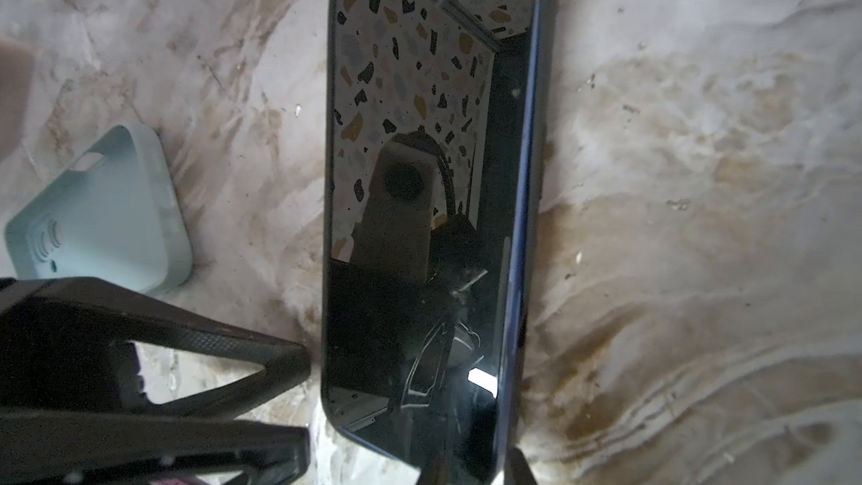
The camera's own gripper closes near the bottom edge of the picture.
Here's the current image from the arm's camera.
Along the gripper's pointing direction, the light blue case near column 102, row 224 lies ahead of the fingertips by one hundred twenty-two millimetres.
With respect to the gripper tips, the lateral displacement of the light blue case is two hundred one millimetres left.
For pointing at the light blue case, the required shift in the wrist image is up.
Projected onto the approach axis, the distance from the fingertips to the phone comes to fifty-nine millimetres.
